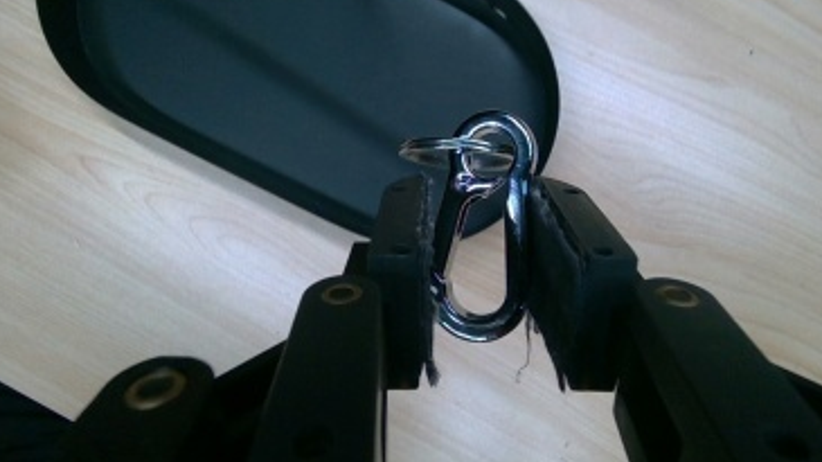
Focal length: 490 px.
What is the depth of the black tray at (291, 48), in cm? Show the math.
True span ~ 27.2 cm
Edge pixels: (75, 82), (555, 82)
Span in pixels = 555 - 75 = 480 px
Depth = focal length * true span / span in pixels = 490 * 27.2 / 480 = 27.8 cm
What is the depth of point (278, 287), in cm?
28.8
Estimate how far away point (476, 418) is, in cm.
28.7
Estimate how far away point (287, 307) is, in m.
0.288
